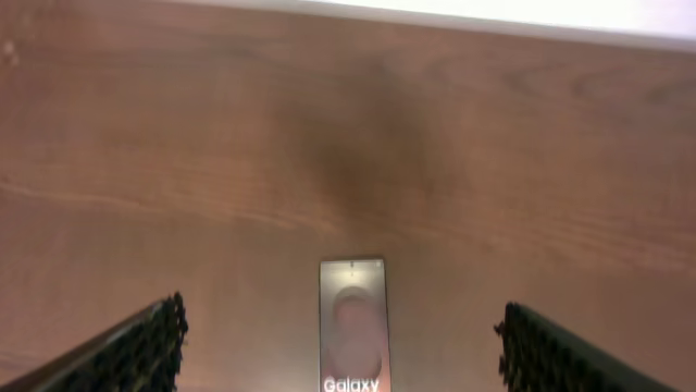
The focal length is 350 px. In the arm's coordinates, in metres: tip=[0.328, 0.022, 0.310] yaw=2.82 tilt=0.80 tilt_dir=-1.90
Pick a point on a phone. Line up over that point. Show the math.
Phone: at (353, 326)
Going straight down, the gripper lands at: (343, 323)
Gap right in the picture ~ 0.011 m
Gap up in the picture ~ -0.003 m
Picture right, in the arm's axes = (cos(yaw), sin(yaw)) = (cos(2.82), sin(2.82)) = (-0.949, 0.316)
Picture up, in the arm's axes = (-sin(yaw), cos(yaw)) = (-0.316, -0.949)
Move = gap right * picture right + gap up * picture up = 0.011 * (-0.949, 0.316) + (-0.003) * (-0.316, -0.949) = (-0.009, 0.006) m
Goal = tip + move = (0.328, 0.022) + (-0.009, 0.006) = (0.319, 0.028) m
Distance to move = sqrt((-0.009)**2 + 0.006**2) = 0.011 m
Already lined up (within 0.02 m)? 0.011 < 0.02, so yes
